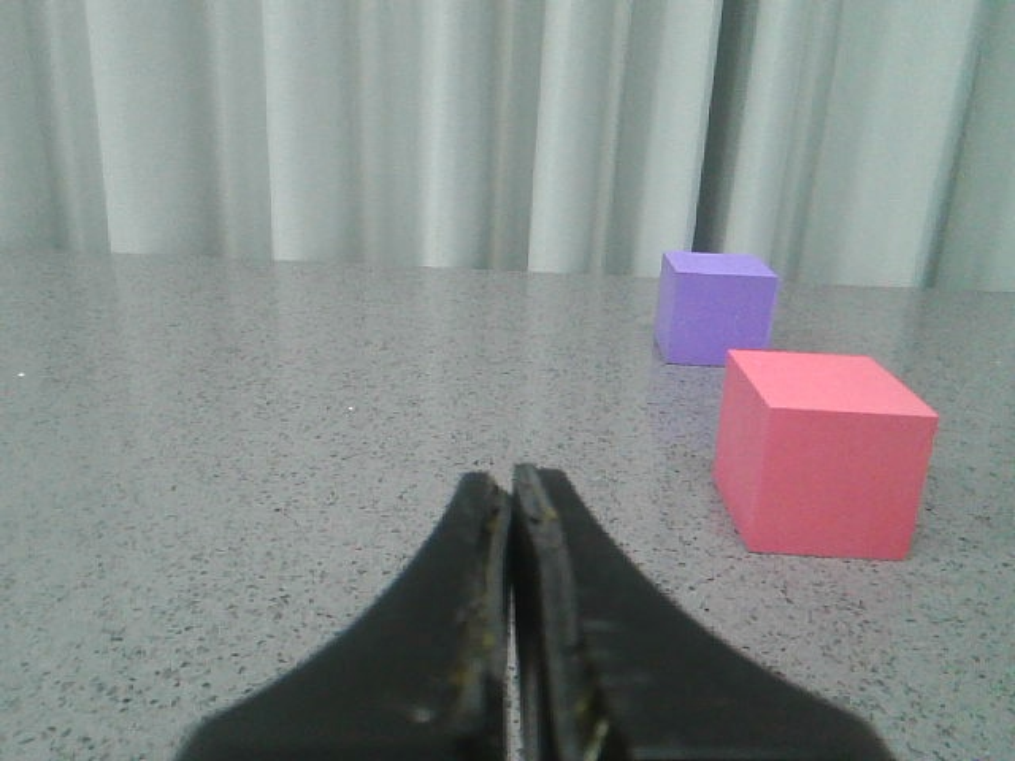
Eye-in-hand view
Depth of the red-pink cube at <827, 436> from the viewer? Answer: 0.280 m
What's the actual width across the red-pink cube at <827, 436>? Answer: 0.082 m
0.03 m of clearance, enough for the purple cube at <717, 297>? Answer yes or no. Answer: no
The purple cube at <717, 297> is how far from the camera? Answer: 0.474 m
